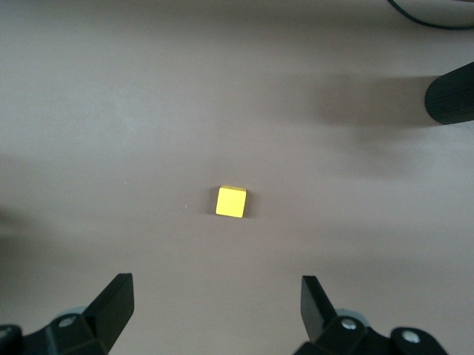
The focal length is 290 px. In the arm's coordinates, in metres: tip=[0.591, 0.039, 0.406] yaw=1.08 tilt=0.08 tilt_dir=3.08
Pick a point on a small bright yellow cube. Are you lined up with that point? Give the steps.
Small bright yellow cube: at (231, 199)
Where the gripper would land: (238, 203)
Offset right in the image ≈ -0.013 m
Offset up in the image ≈ 0.007 m
Image right, in the arm's axes = (cos(yaw), sin(yaw)) = (cos(1.08), sin(1.08)) = (0.471, 0.882)
Image up, in the arm's axes = (-sin(yaw), cos(yaw)) = (-0.882, 0.471)
Move = offset right · image right + offset up · image up = -0.013 · (0.471, 0.882) + 0.007 · (-0.882, 0.471) = (-0.012, -0.008) m
New position = tip + move = (0.591, 0.039) + (-0.012, -0.008) = (0.579, 0.031) m
Distance to move = √((-0.012)² + (-0.008)²) = 0.014 m
Lined up (within 0.02 m)? 0.014 < 0.02, so yes
